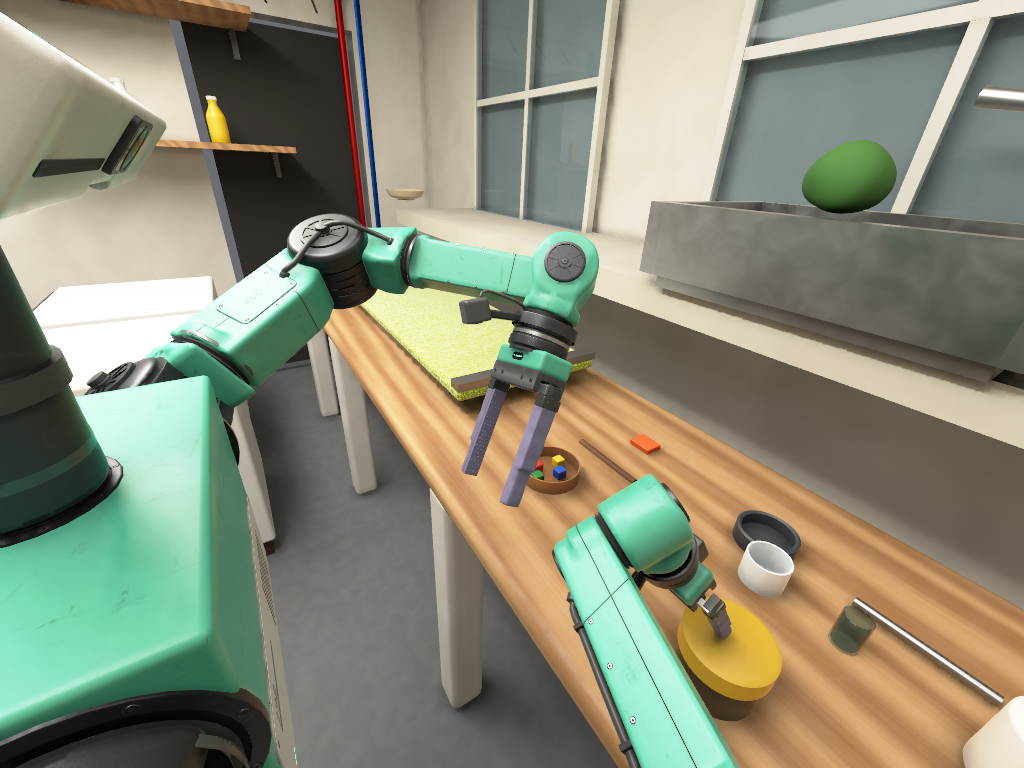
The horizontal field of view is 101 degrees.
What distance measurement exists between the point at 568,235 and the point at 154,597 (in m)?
0.394

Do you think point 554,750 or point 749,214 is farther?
point 554,750

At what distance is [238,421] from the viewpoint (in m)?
1.408

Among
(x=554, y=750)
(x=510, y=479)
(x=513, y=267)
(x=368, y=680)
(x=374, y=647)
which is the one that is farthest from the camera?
(x=374, y=647)

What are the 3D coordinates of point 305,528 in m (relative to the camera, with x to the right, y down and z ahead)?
(-0.895, 0.626, 1.825)

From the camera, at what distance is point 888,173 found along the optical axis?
0.775 meters

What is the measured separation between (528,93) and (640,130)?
2.323ft

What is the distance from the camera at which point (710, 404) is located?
1598 mm

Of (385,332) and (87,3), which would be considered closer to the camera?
(385,332)

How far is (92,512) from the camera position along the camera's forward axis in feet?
0.668

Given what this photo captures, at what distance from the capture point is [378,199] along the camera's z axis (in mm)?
3127

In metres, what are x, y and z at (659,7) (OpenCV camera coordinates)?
(0.502, -1.282, 1.433)

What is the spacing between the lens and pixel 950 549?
3.588ft

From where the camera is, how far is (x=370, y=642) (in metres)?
1.403

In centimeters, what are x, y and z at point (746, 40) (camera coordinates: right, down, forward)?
(65.9, -96.5, 118.3)

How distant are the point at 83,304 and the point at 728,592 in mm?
2466

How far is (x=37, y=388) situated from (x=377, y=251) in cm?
35.5

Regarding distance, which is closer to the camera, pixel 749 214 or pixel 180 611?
pixel 180 611

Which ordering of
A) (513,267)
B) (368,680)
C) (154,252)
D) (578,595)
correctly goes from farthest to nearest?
(154,252), (368,680), (513,267), (578,595)

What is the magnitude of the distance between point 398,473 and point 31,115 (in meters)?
2.197

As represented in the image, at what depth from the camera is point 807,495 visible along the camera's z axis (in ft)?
2.846

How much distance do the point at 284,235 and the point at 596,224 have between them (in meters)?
2.205

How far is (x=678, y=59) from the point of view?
1417mm
